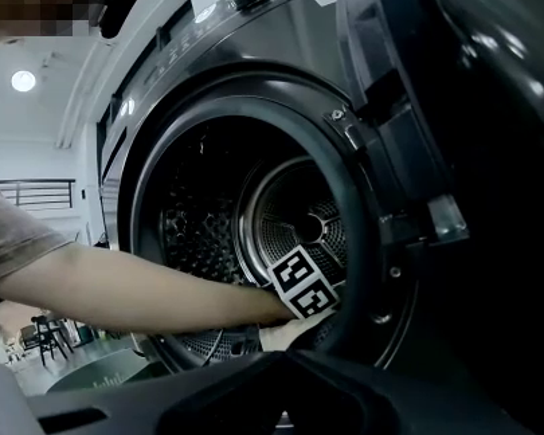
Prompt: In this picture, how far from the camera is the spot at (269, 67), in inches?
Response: 7.8 inches

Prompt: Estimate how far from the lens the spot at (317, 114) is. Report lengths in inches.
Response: 7.1 inches

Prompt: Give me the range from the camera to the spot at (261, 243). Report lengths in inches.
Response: 29.3 inches

